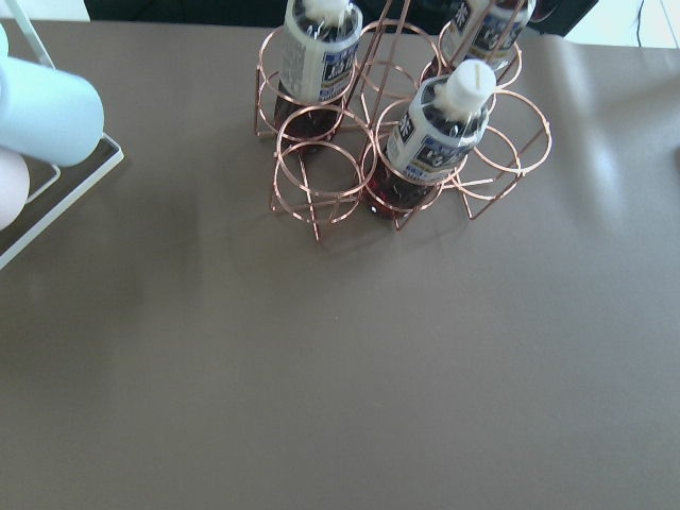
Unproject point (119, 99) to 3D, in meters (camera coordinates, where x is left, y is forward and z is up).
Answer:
(0.233, 0.521, 0.167)

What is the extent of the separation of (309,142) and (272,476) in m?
0.322

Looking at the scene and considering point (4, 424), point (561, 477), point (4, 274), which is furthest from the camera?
point (561, 477)

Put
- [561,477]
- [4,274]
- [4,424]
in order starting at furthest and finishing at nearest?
[561,477]
[4,274]
[4,424]

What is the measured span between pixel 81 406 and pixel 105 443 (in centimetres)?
3.9

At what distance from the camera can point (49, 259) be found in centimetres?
45.9

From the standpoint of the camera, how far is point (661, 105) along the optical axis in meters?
0.667

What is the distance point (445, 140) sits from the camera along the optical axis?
36.9 cm

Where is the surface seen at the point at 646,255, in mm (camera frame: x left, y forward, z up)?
(-365, 587, 3)

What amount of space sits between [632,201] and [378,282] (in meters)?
0.348

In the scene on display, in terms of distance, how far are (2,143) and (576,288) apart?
21.94 inches

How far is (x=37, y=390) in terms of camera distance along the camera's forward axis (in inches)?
16.71

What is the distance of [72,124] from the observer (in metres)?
0.382

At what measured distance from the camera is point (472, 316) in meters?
0.522

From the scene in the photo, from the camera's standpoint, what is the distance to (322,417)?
0.462 metres

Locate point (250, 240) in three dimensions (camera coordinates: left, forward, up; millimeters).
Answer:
(91, 501, 17)

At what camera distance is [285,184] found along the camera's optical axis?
1.726 feet

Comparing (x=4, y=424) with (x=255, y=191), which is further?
(x=255, y=191)

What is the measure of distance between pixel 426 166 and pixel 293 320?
19.6cm

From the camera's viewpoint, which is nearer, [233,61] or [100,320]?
[100,320]

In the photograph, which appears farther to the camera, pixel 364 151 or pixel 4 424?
pixel 364 151

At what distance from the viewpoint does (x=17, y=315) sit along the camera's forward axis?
1.442 ft

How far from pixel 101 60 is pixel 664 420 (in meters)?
0.717
